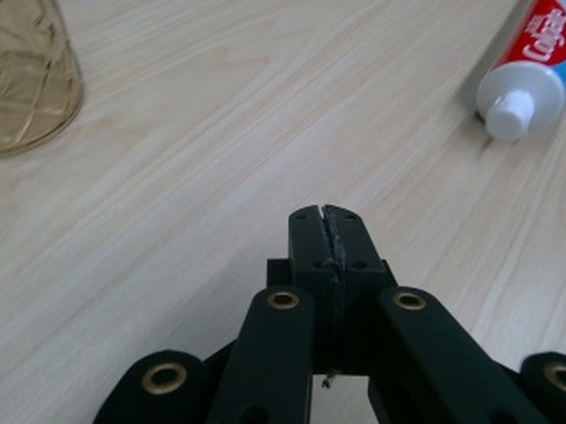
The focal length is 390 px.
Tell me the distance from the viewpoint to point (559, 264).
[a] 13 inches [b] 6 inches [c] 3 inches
b
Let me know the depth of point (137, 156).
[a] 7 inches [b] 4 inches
a
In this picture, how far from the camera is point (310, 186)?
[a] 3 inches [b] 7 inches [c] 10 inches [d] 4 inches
b
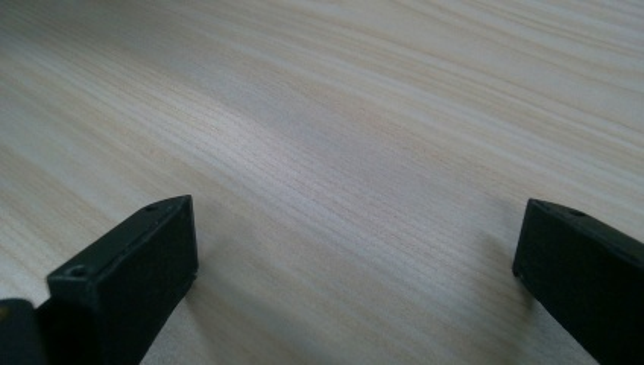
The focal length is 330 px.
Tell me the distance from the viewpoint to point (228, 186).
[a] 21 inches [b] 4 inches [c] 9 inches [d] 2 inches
b
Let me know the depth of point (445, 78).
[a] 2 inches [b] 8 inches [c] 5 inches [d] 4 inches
c
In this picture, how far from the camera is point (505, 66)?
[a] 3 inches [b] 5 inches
b
